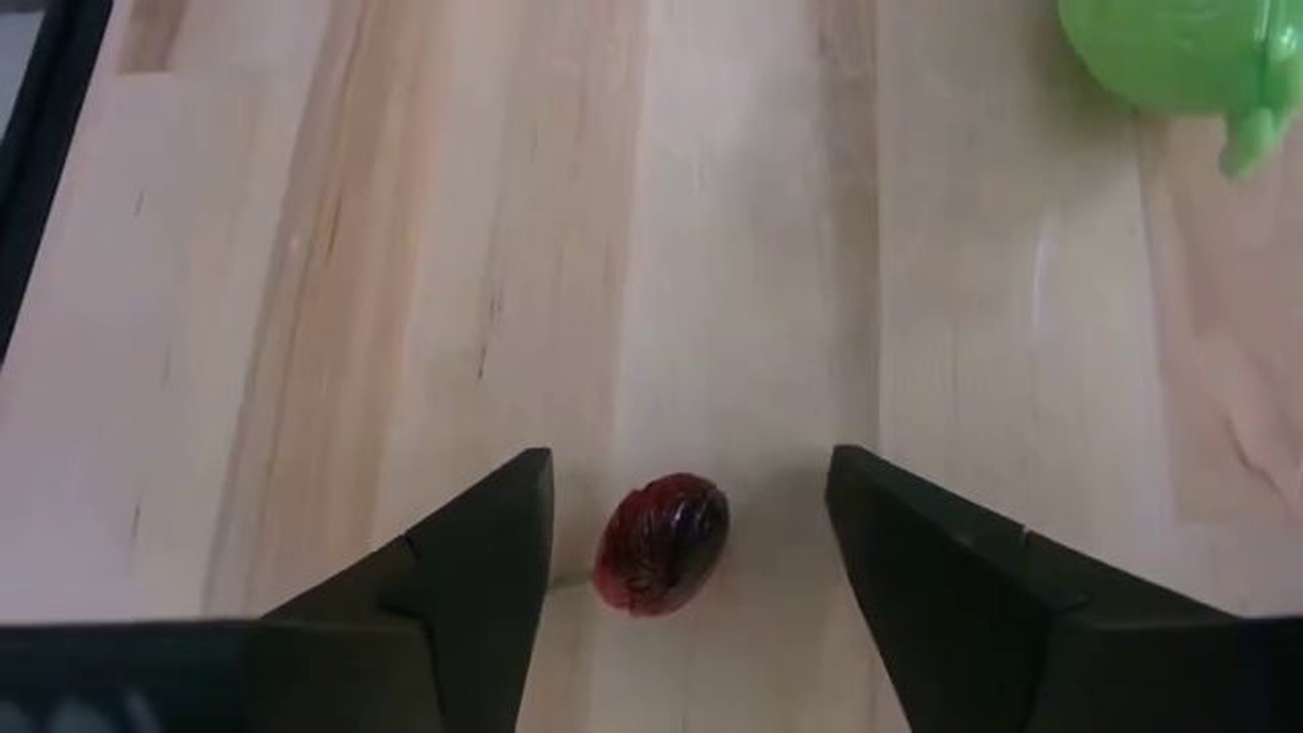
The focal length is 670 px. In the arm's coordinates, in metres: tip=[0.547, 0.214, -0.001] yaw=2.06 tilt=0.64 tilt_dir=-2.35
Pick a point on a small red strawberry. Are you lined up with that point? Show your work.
Small red strawberry: at (662, 544)
Spot straight below the gripper: (711, 479)
Error right in the image ≈ -0.004 m
Error up in the image ≈ -0.010 m
Image right, in the arm's axes = (cos(yaw), sin(yaw)) = (cos(2.06), sin(2.06)) = (-0.470, 0.883)
Image up, in the arm's axes = (-sin(yaw), cos(yaw)) = (-0.883, -0.470)
Move = error right · image right + error up · image up = -0.004 · (-0.470, 0.883) + (-0.010) · (-0.883, -0.470) = (0.011, 0.001) m
Goal = tip + move = (0.547, 0.214) + (0.011, 0.001) = (0.558, 0.215) m
Length of the move = √(0.011² + 0.001²) = 0.011 m
Lined up (within 0.02 m)? 0.011 < 0.02, so yes
